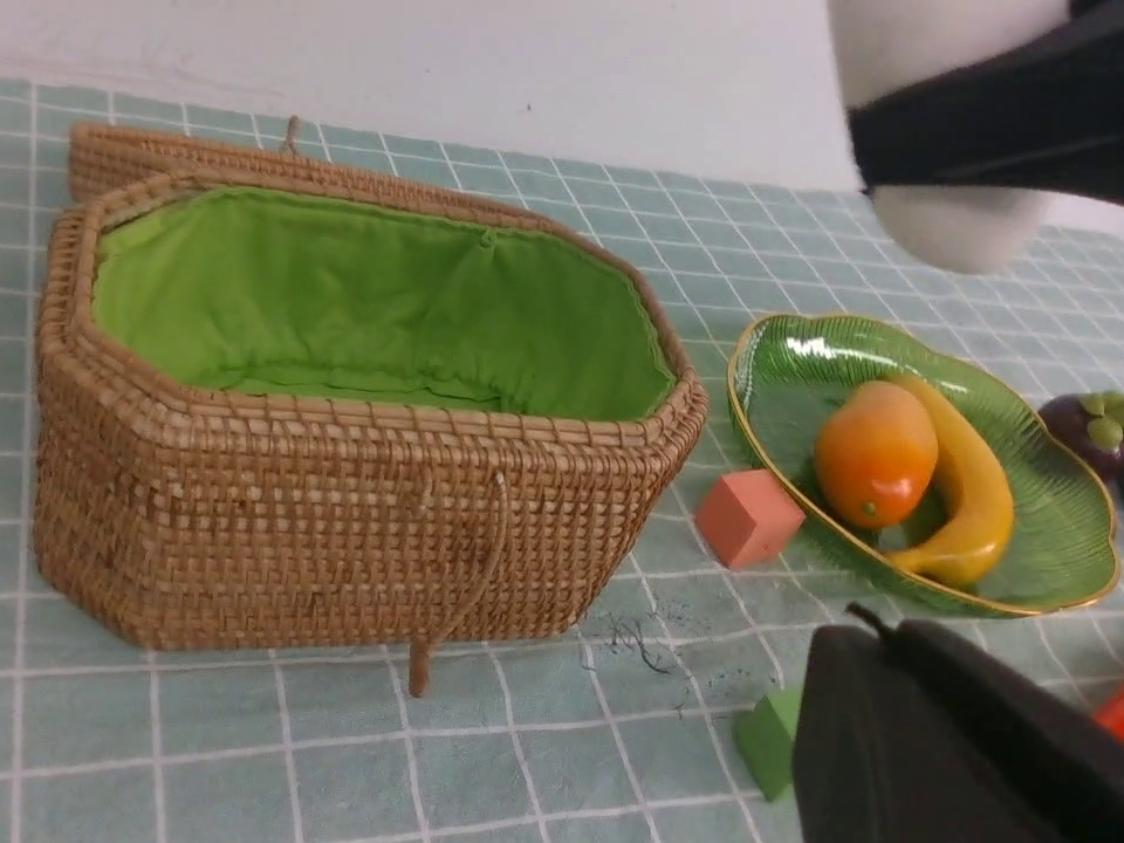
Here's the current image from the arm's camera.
- depth to the small orange cube (cm): 55.1
- the small orange cube_width (cm): 4.9
